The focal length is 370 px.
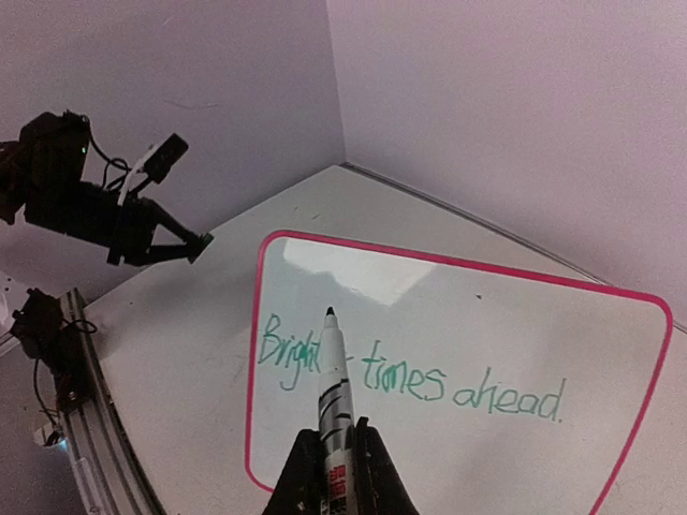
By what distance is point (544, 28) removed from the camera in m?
0.424

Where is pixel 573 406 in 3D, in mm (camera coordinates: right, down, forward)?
(179, 110, 224)

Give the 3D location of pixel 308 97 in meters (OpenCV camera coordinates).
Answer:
(-0.068, -0.399, 0.845)

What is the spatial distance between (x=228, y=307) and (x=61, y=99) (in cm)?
48.4

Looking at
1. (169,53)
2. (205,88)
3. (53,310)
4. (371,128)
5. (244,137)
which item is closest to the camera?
(53,310)

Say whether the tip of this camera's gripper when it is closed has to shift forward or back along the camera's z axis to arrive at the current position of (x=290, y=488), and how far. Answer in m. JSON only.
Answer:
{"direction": "back", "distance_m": 0.029}

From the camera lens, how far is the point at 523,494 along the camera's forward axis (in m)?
0.242

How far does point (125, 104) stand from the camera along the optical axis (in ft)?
1.872

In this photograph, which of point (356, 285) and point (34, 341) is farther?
point (34, 341)

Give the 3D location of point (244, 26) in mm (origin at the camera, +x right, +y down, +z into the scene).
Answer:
(-191, -484, 645)

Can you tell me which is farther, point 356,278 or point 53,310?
point 53,310

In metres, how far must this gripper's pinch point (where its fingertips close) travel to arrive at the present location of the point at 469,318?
0.184

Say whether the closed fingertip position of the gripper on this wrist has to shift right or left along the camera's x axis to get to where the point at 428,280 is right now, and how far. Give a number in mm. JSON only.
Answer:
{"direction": "right", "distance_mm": 65}

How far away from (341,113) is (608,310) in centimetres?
85.2

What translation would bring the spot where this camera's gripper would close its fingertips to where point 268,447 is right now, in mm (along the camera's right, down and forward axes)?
(-70, 138, 243)

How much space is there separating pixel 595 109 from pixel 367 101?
52.8 centimetres

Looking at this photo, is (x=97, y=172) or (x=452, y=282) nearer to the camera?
(x=452, y=282)

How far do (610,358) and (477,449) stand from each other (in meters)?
0.126

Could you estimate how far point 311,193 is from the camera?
84.2cm

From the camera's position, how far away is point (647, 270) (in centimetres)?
47.4

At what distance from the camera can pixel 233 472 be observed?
38.6 cm

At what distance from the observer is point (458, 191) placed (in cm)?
75.3

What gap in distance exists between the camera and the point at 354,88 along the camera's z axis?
838 millimetres

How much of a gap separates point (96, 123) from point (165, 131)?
0.145 m

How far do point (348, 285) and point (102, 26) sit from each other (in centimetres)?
62.4

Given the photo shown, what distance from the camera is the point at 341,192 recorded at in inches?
32.67

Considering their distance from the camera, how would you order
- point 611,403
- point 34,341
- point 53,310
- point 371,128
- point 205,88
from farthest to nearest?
1. point 371,128
2. point 205,88
3. point 53,310
4. point 34,341
5. point 611,403
